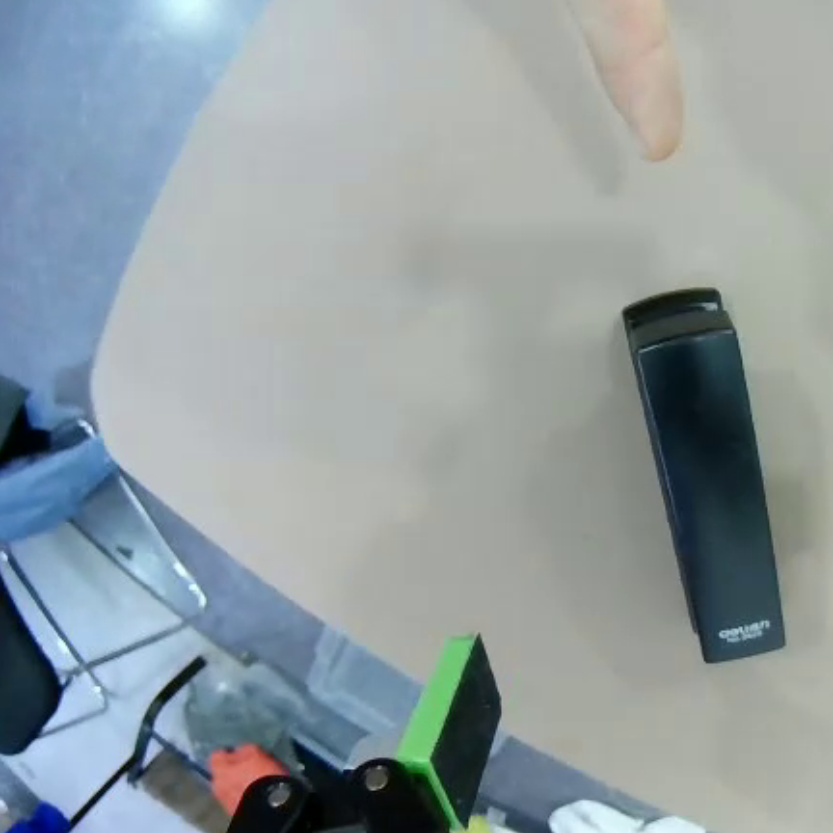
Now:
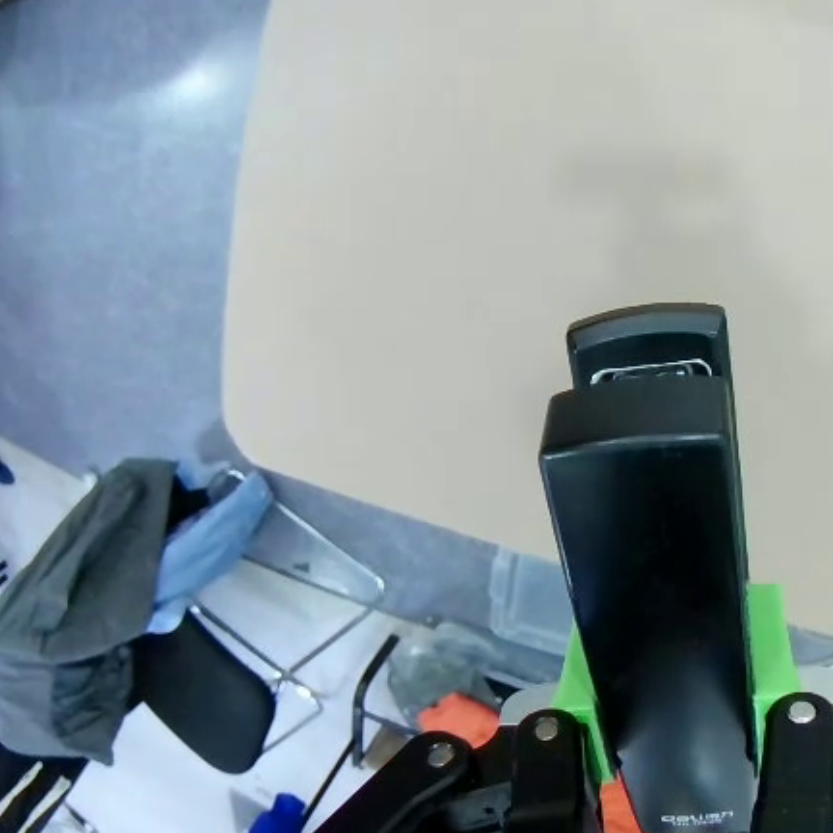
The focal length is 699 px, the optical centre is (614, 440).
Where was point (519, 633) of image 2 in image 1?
[338, 700]
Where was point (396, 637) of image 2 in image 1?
[203, 660]
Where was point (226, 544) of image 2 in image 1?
[54, 501]
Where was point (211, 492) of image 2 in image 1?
[54, 438]
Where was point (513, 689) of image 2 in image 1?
[318, 757]
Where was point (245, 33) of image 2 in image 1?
out of view
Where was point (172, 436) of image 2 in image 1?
[33, 360]
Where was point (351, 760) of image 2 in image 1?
[128, 776]
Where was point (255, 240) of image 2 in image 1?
[234, 114]
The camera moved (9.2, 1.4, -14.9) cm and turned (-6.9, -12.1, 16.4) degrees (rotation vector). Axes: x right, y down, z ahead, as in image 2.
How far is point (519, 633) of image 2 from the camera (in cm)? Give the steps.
Match in image 1: (338, 700)
Lens distortion: too large to triangulate
Depth by eye ~ 154.1 cm
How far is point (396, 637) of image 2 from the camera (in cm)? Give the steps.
Match in image 1: (203, 660)
Lens distortion: too large to triangulate
Depth by eye ~ 163.5 cm
